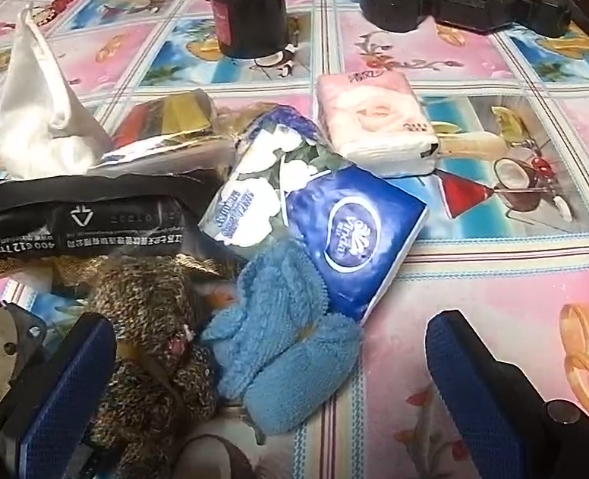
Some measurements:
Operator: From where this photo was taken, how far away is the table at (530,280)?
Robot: The table at (530,280) sits about 18.9 cm away.
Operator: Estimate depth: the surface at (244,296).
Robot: I'd estimate 14.8 cm.
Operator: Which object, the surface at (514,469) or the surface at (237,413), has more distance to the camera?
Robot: Looks like the surface at (237,413).
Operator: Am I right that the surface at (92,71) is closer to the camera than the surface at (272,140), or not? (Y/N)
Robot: N
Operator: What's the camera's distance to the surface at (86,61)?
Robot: Roughly 35.8 cm from the viewpoint.
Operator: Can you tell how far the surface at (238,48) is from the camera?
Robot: Looks like 32.9 cm.
